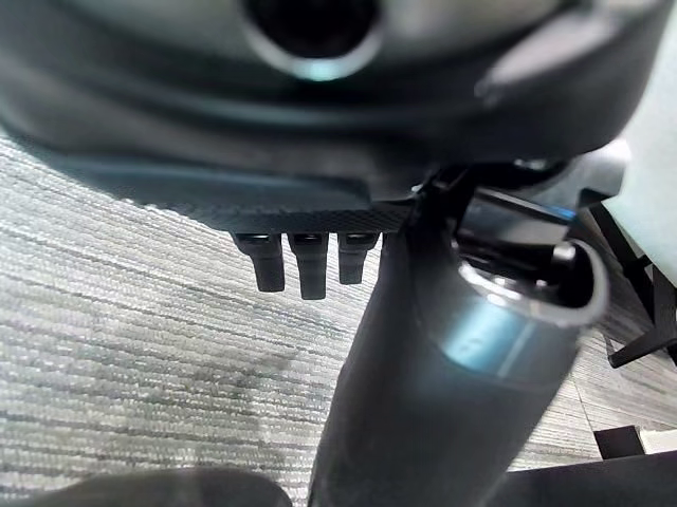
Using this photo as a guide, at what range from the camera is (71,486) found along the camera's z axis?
146mm

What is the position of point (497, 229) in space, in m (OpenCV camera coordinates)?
(0.028, -0.007, 0.062)

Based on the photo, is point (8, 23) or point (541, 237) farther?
point (541, 237)

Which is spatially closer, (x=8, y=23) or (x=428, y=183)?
(x=8, y=23)

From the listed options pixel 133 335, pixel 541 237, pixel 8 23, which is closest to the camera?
pixel 8 23

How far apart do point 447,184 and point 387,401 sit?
0.155ft

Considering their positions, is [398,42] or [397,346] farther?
[397,346]

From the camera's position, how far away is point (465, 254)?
0.063 meters

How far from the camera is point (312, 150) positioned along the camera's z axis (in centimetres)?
5.5

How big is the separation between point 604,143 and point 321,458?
112 millimetres

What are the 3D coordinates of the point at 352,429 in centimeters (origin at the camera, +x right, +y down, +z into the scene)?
(0.0, 4.1, 8.3)

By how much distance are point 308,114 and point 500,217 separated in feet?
0.129

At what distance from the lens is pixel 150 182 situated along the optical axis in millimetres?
60

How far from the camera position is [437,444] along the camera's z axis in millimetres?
66

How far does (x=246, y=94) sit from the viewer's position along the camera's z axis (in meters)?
0.049

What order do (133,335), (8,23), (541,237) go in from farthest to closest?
(133,335) → (541,237) → (8,23)

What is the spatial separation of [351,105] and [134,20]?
3.0 centimetres

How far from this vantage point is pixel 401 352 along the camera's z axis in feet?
0.206

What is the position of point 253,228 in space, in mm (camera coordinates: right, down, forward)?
(-28, -11, 90)

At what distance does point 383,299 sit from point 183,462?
178 millimetres

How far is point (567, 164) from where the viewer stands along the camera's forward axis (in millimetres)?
62

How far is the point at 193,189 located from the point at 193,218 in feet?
0.069

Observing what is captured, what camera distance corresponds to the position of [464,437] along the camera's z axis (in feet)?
0.206
